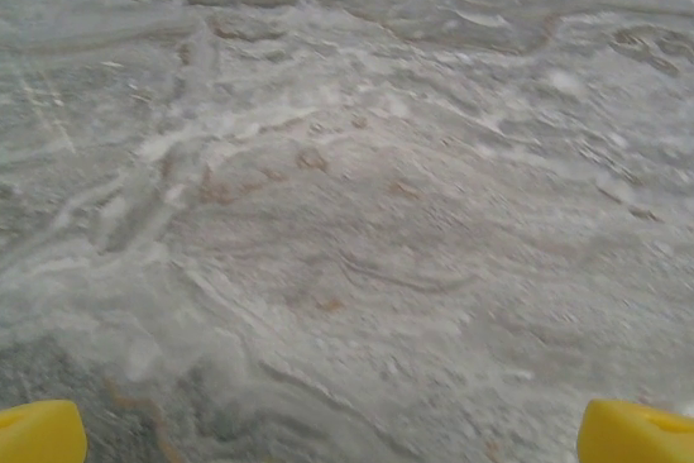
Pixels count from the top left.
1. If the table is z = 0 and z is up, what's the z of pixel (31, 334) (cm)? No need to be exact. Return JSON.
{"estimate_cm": 0}
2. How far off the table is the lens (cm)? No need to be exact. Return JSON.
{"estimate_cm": 15}
